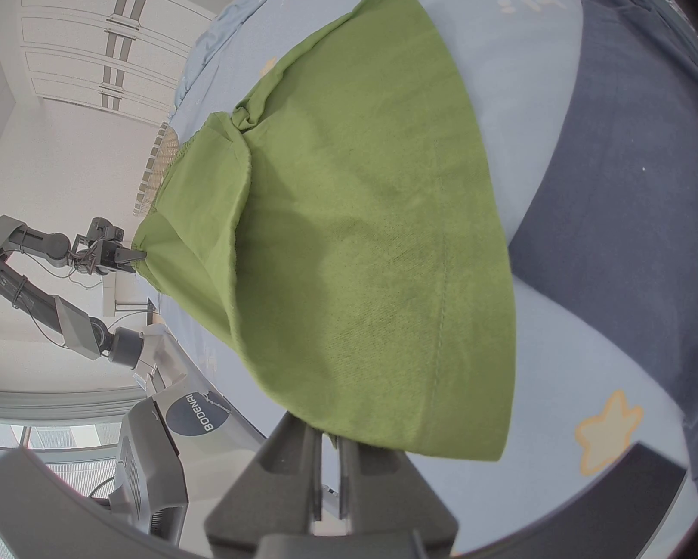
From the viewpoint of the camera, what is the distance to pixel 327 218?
121 millimetres

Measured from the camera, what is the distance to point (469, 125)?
0.089 metres

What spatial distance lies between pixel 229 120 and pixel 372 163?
0.226 meters

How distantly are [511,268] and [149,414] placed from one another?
0.345 meters

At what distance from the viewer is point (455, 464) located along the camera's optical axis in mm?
92

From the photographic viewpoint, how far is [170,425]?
0.551 feet

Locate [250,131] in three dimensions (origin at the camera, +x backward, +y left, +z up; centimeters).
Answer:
(-19.2, 10.0, 15.6)

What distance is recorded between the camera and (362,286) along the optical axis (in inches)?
4.10

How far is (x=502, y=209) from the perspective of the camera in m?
0.085

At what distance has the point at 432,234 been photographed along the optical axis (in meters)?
0.093

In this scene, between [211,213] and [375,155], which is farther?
[211,213]

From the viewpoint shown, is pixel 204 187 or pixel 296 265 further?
pixel 204 187

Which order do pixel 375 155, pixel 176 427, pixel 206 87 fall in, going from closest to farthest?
pixel 375 155
pixel 176 427
pixel 206 87

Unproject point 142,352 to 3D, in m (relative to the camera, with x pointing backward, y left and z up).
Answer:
(-0.341, 0.433, -0.161)

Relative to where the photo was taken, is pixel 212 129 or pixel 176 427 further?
pixel 212 129

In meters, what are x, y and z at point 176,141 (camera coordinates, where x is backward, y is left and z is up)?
(-0.399, 0.423, 0.349)

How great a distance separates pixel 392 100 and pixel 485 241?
0.098m

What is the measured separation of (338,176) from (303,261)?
5.3 cm

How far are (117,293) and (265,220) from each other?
3.618 meters

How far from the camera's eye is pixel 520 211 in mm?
81

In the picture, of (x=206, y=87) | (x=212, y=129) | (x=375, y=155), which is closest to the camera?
(x=375, y=155)

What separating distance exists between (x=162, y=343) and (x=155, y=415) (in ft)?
0.825

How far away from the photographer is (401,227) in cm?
9.9
